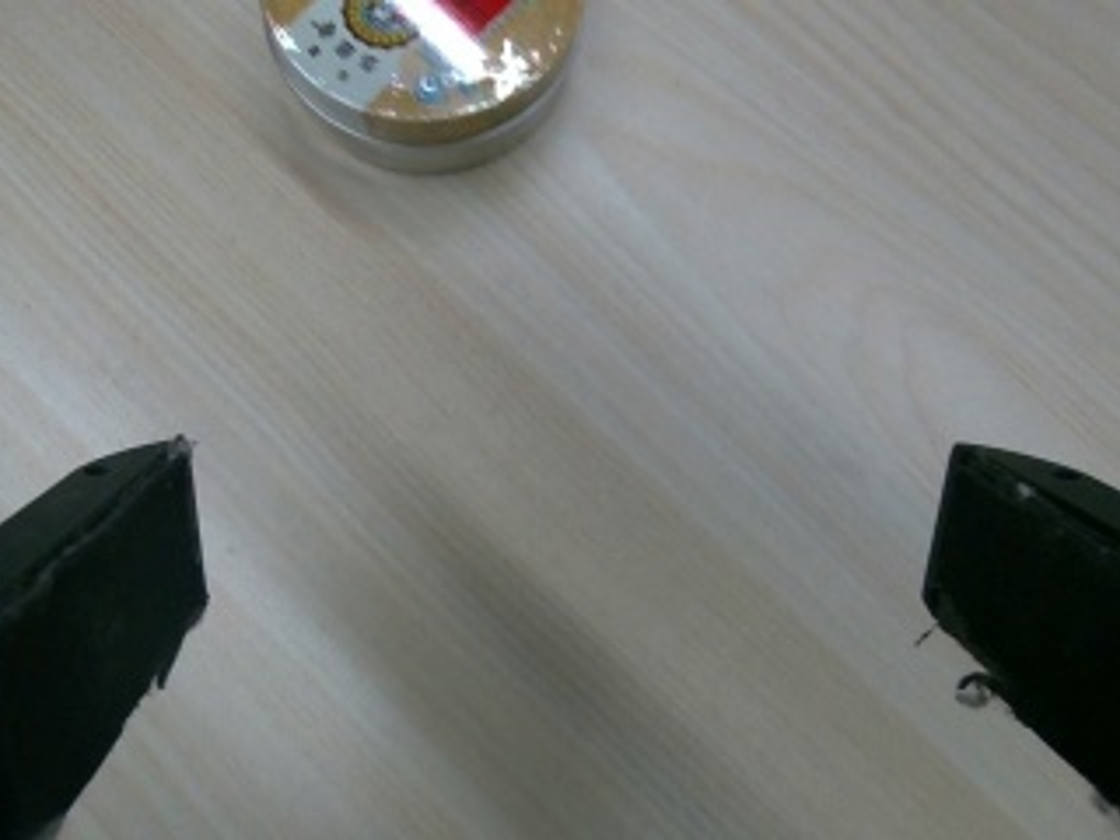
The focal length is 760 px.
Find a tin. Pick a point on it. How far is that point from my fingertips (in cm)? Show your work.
Where the fingertips would meet: pixel (552, 464), depth ≈ 11.2 cm
Tin: pixel (421, 64), depth ≈ 15.6 cm
Ahead = object depth - fingertip depth = 15.6 - 11.2 = 4.4 cm
Right of the fingertips ≈ -2.3 cm
Down from the fingertips ≈ -8.0 cm
Straight-line distance = sqrt(ahead^2 + right^2 + down^2) = sqrt(4.4^2 + (-2.3)^2 + (-8.0)^2) = 9.4 cm
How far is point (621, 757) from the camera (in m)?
0.159
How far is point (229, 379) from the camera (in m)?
0.167
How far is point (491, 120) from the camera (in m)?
0.161
